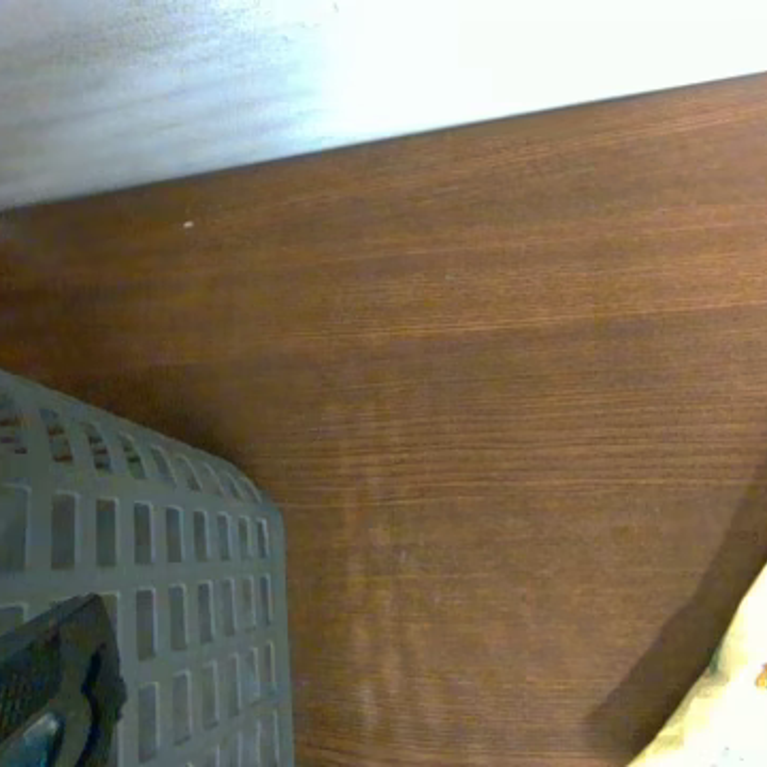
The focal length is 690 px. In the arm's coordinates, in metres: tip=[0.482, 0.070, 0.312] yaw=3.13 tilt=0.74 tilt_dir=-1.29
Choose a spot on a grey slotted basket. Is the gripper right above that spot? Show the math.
Grey slotted basket: pixel (105, 512)
Spot straight below the gripper: (602, 576)
Gap right in the picture: about -0.195 m
Gap up in the picture: about 0.027 m
Picture right, in the arm's axes = (cos(yaw), sin(yaw)) = (cos(3.13), sin(3.13)) = (-1.000, 0.012)
Picture up, in the arm's axes = (-sin(yaw), cos(yaw)) = (-0.012, -1.000)
Move = gap right * picture right + gap up * picture up = -0.195 * (-1.000, 0.012) + 0.027 * (-0.012, -1.000) = (0.195, -0.029) m
Target = tip + move = (0.482, 0.070) + (0.195, -0.029) = (0.677, 0.041) m
Length of the move = sqrt(0.195^2 + (-0.029)^2) = 0.197 m
Lined up (within 0.02 m)? 0.197 >= 0.02, so no
